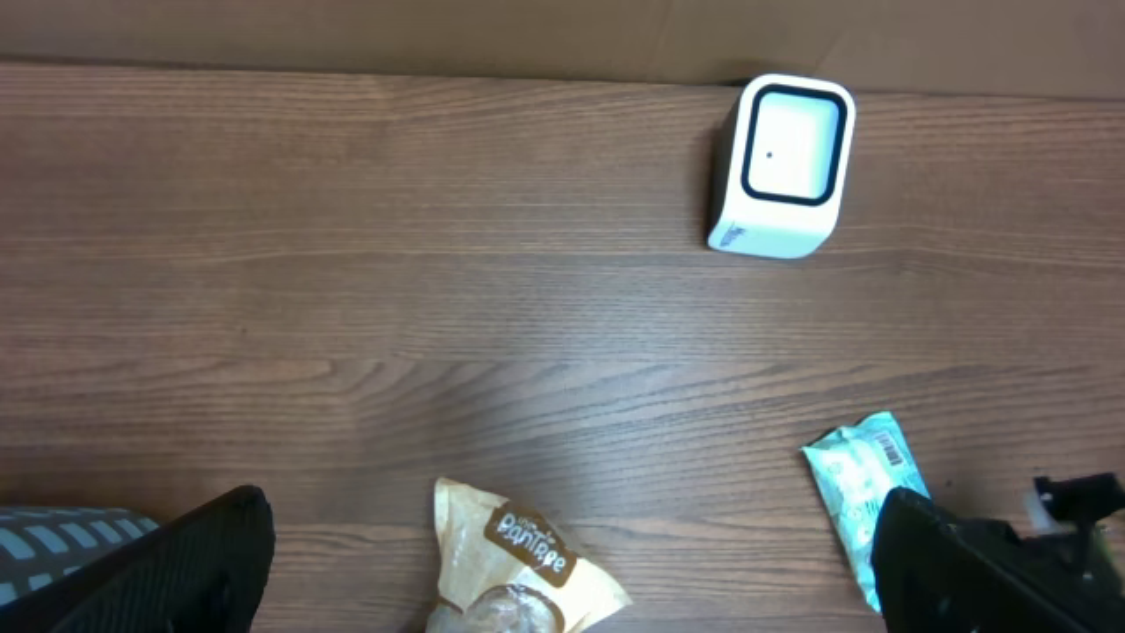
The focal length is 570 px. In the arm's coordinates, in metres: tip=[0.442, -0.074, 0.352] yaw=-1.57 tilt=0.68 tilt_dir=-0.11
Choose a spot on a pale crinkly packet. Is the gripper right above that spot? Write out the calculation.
Pale crinkly packet: pixel (521, 586)
Going straight down, the gripper lands at: (522, 462)
Offset right in the picture ≈ 0.001 m
Offset up in the picture ≈ -0.079 m
Picture right, in the arm's axes = (cos(yaw), sin(yaw)) = (cos(-1.57), sin(-1.57)) = (0.001, -1.000)
Picture up, in the arm's axes = (-sin(yaw), cos(yaw)) = (1.000, 0.001)
Move = offset right × picture right + offset up × picture up = 0.001 × (0.001, -1.000) + (-0.079) × (1.000, 0.001) = (-0.079, -0.001) m
Goal = tip + move = (0.442, -0.074) + (-0.079, -0.001) = (0.363, -0.075) m
Distance to move = √((-0.079)² + (-0.001)²) = 0.079 m
Lined up (within 0.02 m)? 0.079 ≥ 0.02, so no
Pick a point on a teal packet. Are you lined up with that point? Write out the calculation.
Teal packet: pixel (862, 459)
Going straight down, the gripper lands at: (522, 462)
Offset right in the picture ≈ 0.257 m
Offset up in the picture ≈ 0.006 m
Picture right, in the arm's axes = (cos(yaw), sin(yaw)) = (cos(-1.57), sin(-1.57)) = (0.001, -1.000)
Picture up, in the arm's axes = (-sin(yaw), cos(yaw)) = (1.000, 0.001)
Move = offset right × picture right + offset up × picture up = 0.257 × (0.001, -1.000) + 0.006 × (1.000, 0.001) = (0.006, -0.257) m
Goal = tip + move = (0.442, -0.074) + (0.006, -0.257) = (0.448, -0.331) m
Distance to move = √(0.006² + (-0.257)²) = 0.257 m
Lined up (within 0.02 m)? 0.257 ≥ 0.02, so no
